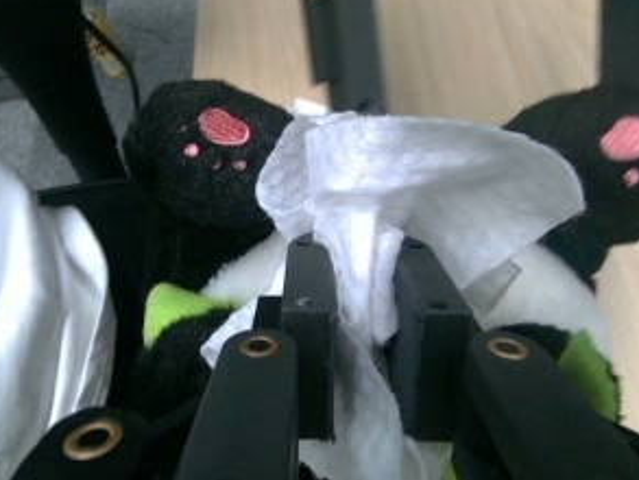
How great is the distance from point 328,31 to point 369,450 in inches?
3.61

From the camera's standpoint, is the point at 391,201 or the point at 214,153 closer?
the point at 391,201

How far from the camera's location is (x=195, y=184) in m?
0.144

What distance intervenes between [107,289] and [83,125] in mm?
224

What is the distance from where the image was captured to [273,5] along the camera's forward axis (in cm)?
30.5

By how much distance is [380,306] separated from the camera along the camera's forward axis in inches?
3.53

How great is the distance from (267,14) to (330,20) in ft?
0.712

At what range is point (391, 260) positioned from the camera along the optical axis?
93 millimetres

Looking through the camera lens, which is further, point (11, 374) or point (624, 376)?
point (11, 374)

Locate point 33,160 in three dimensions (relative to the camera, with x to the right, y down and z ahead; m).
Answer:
(-0.668, -0.186, 1.082)

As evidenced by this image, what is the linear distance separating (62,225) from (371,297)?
0.323 m

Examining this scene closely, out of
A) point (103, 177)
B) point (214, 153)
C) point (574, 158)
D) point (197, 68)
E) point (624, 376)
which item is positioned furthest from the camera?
point (103, 177)

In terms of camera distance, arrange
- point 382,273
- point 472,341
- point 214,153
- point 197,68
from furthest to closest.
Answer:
point 197,68
point 214,153
point 382,273
point 472,341

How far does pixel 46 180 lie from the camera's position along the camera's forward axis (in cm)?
105.7

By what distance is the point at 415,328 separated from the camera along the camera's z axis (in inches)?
3.02

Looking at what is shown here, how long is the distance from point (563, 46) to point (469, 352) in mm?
271

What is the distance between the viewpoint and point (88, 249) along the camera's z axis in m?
0.331

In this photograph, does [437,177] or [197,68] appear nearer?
[437,177]

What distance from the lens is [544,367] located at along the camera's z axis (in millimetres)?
64

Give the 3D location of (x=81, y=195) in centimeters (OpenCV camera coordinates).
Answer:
(-23.1, -4.3, 45.3)

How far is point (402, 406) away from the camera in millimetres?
83

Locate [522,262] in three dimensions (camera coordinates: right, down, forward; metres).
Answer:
(0.045, 0.005, 0.107)

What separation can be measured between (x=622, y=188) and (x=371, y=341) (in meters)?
0.078
